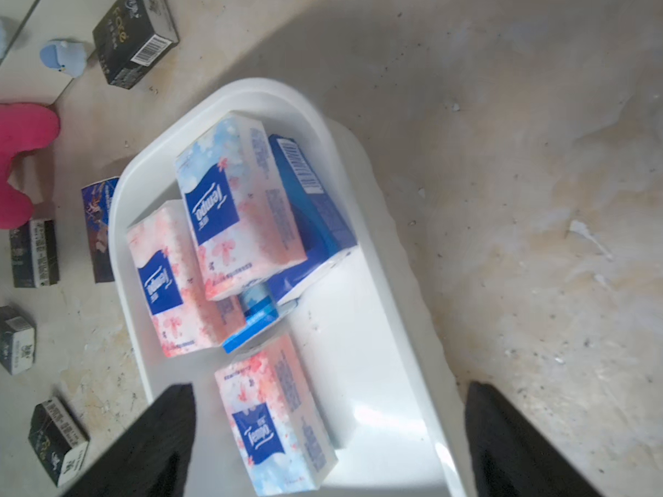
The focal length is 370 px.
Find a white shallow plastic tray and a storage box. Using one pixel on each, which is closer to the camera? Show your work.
White shallow plastic tray: pixel (399, 483), depth: about 20.7 cm
Storage box: pixel (136, 35), depth: about 26.3 cm
Depths: 20.7 < 26.3
Answer: white shallow plastic tray
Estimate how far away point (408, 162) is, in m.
0.197
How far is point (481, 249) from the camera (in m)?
0.181
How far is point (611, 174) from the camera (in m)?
0.154
